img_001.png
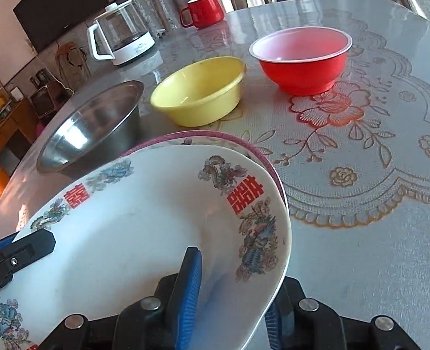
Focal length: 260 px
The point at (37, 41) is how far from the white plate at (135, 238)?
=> 270.6cm.
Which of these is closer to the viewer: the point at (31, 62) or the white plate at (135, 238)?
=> The white plate at (135, 238).
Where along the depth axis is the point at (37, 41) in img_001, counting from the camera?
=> 178.7cm.
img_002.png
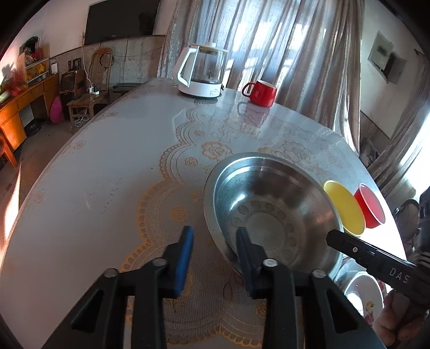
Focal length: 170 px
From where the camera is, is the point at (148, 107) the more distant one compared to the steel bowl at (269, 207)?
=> Yes.
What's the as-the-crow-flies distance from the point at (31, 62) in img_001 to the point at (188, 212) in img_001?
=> 290.5cm.
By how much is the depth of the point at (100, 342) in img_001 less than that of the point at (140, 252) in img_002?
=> 8.3cm.
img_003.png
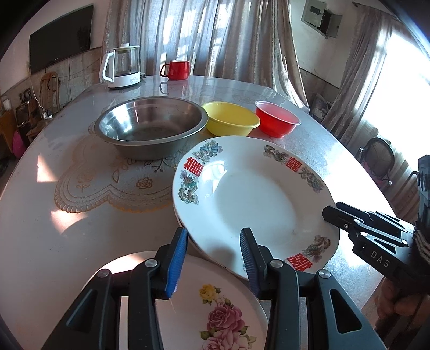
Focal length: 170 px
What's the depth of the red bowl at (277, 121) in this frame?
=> 29.6cm.
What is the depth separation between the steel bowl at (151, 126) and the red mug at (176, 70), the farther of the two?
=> 27.0cm.
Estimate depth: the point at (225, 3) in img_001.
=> 149.1cm.
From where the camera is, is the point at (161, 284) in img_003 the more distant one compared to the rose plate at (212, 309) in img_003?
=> No.
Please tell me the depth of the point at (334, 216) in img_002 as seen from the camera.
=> 16.6cm.
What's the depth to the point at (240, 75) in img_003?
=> 147.1cm.
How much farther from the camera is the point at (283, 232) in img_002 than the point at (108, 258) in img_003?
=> 6.7cm.
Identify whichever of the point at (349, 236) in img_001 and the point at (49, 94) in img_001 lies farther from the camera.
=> The point at (49, 94) in img_001.
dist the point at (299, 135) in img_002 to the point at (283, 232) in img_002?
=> 37.4cm.
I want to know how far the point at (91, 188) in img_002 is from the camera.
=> 17.4cm.
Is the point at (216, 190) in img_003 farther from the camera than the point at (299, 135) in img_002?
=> No.
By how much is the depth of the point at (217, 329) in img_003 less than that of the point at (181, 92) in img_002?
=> 35.5cm.
